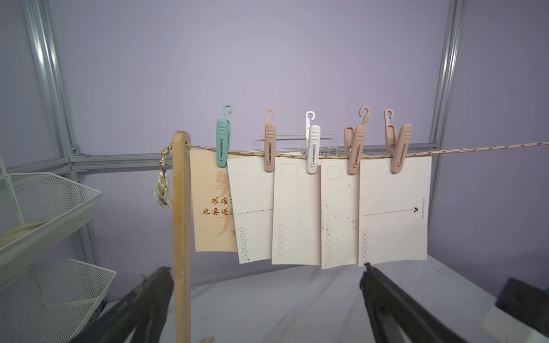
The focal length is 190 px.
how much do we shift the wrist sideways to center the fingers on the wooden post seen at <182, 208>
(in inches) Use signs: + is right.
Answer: -4.0
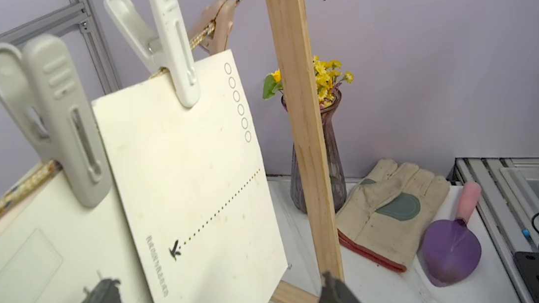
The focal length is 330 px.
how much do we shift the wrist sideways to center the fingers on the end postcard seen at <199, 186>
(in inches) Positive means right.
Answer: -0.5
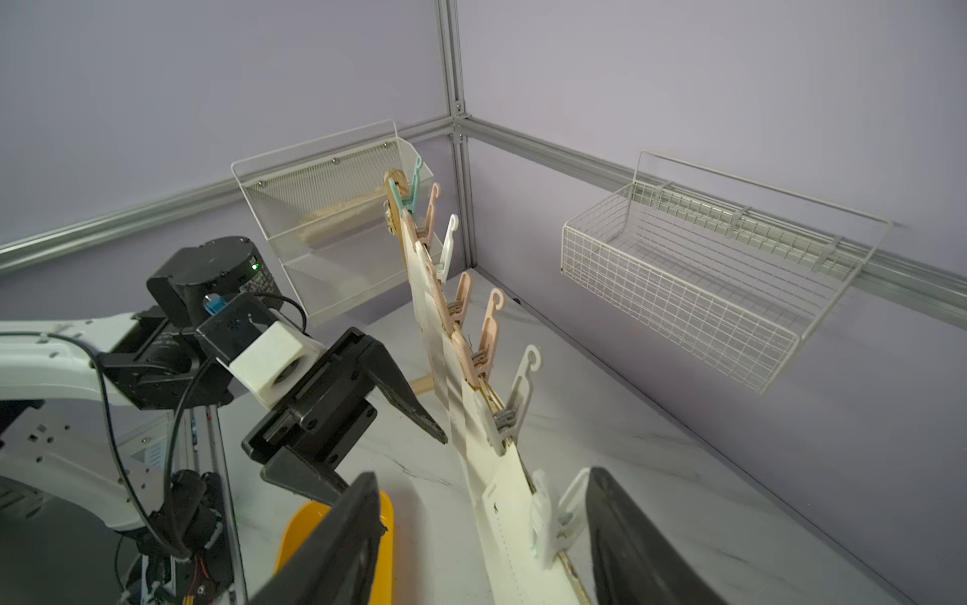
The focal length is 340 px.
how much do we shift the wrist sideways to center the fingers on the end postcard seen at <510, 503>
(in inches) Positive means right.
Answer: +0.7
